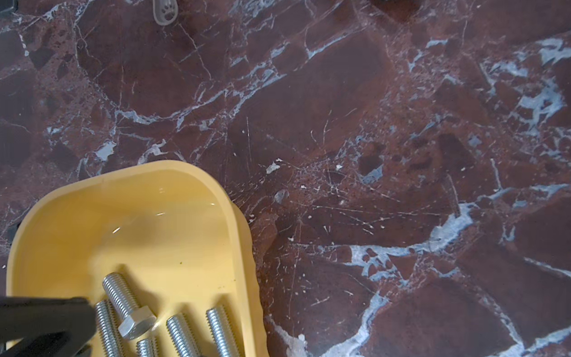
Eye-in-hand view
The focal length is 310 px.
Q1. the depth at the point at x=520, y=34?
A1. 226 millimeters

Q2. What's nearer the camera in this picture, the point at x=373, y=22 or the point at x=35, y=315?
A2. the point at x=35, y=315

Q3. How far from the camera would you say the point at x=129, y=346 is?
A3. 233 millimeters

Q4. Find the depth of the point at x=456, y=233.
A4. 209 millimeters

